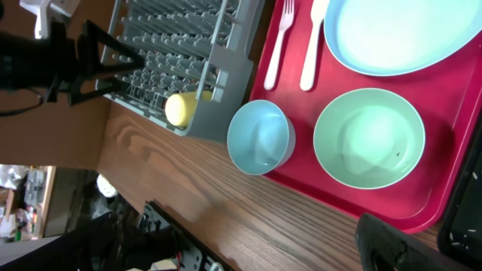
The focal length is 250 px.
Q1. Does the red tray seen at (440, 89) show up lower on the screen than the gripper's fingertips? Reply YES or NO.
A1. NO

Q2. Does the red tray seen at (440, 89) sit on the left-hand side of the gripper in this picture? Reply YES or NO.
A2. NO

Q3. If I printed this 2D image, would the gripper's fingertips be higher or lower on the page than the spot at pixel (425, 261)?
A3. higher

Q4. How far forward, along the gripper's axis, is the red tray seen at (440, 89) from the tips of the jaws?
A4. 20.6 cm

